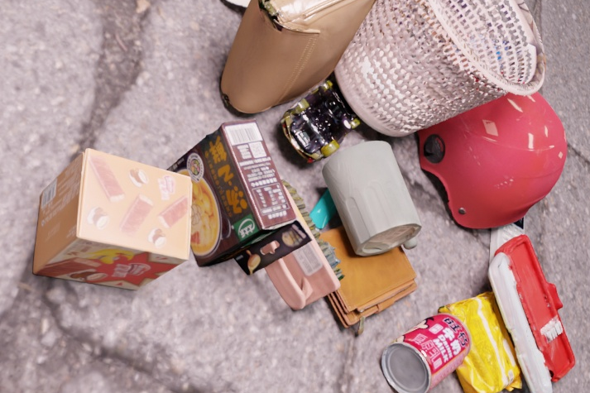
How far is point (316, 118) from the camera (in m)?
0.872
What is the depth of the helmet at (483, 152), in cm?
103.9
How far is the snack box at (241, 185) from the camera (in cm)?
71.5
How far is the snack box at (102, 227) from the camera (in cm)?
63.4
